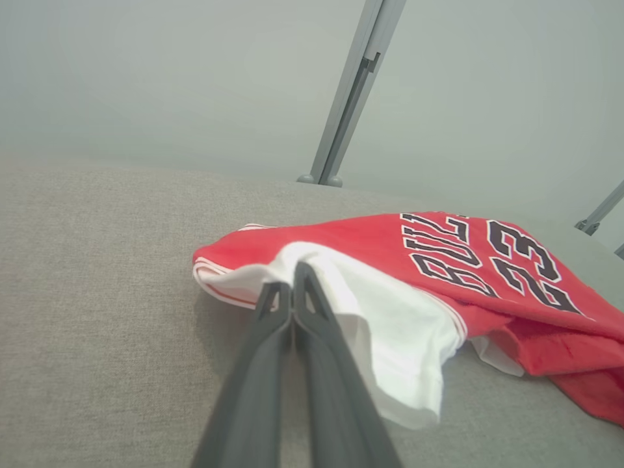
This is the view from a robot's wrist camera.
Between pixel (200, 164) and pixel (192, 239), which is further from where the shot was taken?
Pixel (200, 164)
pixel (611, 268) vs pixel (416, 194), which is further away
Pixel (416, 194)
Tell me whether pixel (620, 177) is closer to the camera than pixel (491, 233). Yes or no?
No
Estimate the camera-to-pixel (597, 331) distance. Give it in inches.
Approximately 9.2 in
